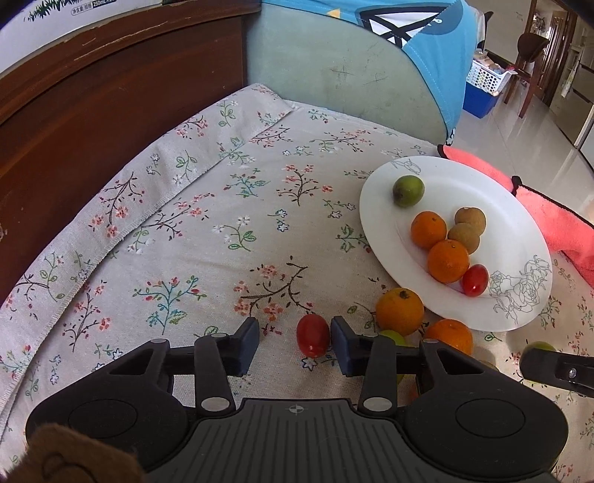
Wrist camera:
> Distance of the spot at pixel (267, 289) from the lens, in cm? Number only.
18.7
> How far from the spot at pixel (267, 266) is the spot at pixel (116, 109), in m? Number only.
0.199
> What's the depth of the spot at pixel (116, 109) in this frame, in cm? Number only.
18.3
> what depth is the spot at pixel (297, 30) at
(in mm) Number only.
287
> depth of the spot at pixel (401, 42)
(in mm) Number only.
250
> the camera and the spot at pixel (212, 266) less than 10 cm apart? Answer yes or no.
No.
